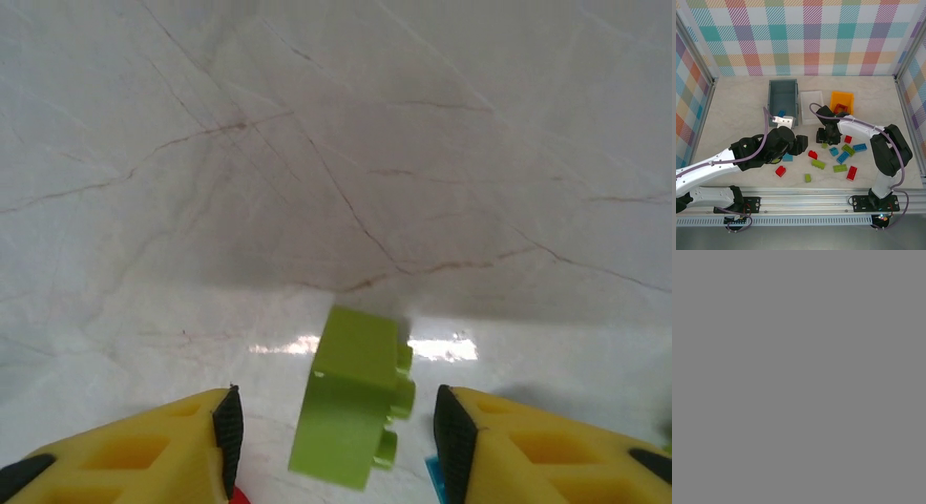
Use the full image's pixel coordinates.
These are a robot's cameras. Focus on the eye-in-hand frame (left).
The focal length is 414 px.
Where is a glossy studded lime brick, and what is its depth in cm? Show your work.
Position in the image: (352, 399)
Endpoints: (305, 388), (409, 413)
Span in the image = sqrt((409 - 305)^2 + (413 - 388)^2) = 107 px
Physical span: about 2.4 cm
Distance = focal length * physical span / span in the image = 414 * 2.4 / 107 = 9.3 cm
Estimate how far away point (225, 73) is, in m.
0.103
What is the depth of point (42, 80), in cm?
11.1
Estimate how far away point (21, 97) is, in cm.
11.4
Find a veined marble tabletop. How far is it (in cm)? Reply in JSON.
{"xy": [317, 157], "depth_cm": 10.6}
